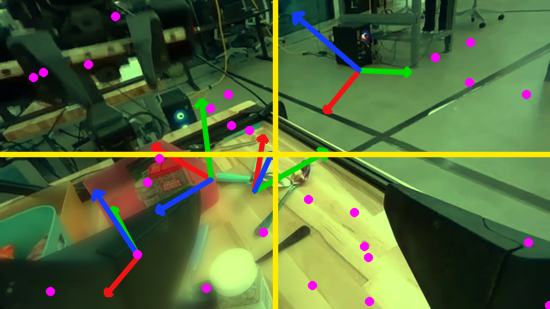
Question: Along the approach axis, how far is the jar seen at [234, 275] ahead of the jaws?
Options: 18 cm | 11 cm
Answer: 11 cm

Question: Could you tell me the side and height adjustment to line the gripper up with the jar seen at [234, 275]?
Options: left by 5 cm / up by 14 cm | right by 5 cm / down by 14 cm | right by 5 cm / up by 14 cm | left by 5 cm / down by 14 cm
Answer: left by 5 cm / down by 14 cm

